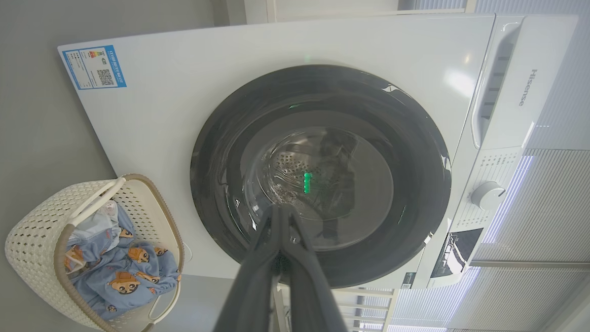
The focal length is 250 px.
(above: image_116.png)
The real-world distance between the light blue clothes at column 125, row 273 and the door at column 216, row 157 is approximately 10.8 in.
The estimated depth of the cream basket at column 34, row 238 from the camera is 12.4 in.
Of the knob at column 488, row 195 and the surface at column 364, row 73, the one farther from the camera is the knob at column 488, row 195.
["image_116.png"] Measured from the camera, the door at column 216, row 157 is 17.3 in away.
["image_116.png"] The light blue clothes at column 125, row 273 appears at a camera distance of 17.5 in.
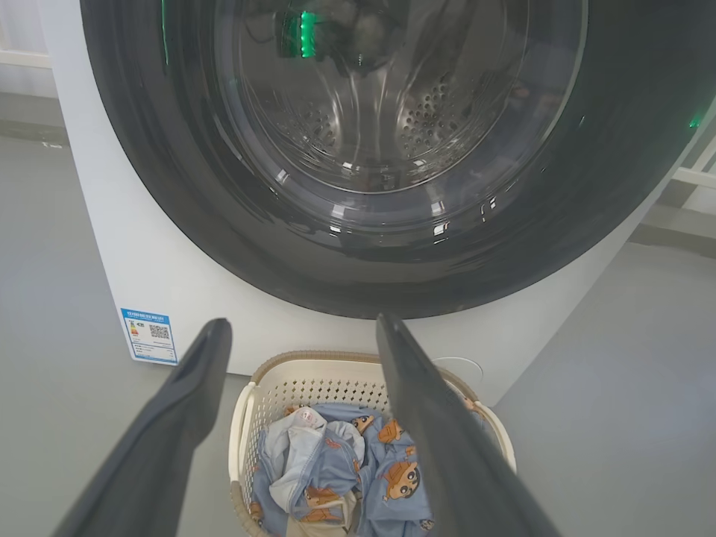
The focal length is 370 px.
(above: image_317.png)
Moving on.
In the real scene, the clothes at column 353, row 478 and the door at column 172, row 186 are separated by 14.9 in, point to point.
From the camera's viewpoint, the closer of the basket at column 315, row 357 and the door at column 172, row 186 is the door.
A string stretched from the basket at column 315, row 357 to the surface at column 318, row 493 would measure 5.9 in.
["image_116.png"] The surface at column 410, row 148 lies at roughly 15.6 in from the camera.
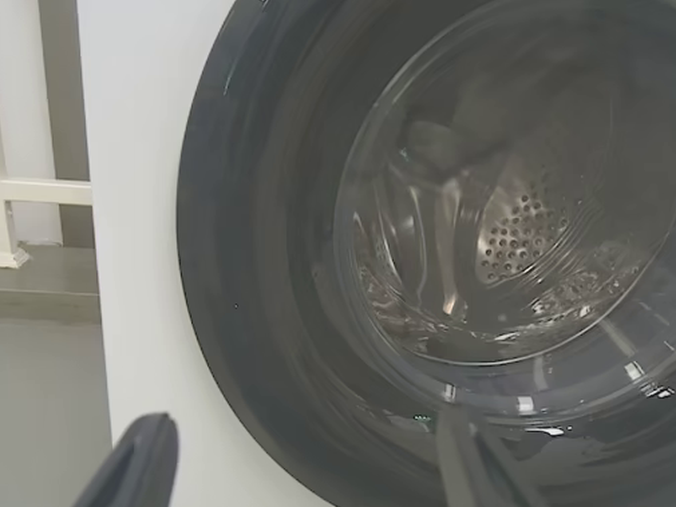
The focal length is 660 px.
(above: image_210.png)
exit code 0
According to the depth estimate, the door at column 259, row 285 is 15.7 in from the camera.
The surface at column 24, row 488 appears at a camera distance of 30.9 in.
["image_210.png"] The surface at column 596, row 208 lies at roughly 18.4 in from the camera.
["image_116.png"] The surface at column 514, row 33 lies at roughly 12.5 in from the camera.
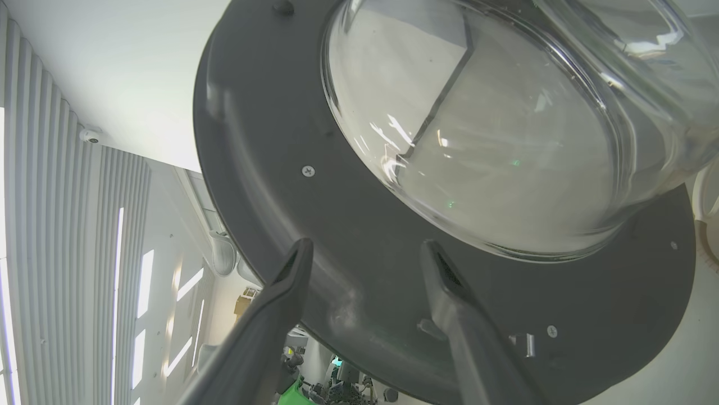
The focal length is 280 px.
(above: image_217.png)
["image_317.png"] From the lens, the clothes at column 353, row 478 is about 17.2 in away.
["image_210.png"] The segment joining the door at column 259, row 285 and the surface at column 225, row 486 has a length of 6.6 in.
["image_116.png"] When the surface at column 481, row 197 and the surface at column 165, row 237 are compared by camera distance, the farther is the surface at column 165, row 237.
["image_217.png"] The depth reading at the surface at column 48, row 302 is 57.4 in.
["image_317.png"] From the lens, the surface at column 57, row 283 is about 24.7 in away.
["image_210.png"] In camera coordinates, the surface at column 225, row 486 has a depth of 18.5 in.
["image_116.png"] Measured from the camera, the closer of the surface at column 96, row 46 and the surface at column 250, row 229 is the surface at column 96, row 46.
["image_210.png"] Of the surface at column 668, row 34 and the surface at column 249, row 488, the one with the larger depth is the surface at column 249, row 488.
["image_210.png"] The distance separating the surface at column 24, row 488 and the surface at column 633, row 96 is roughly 30.5 in.
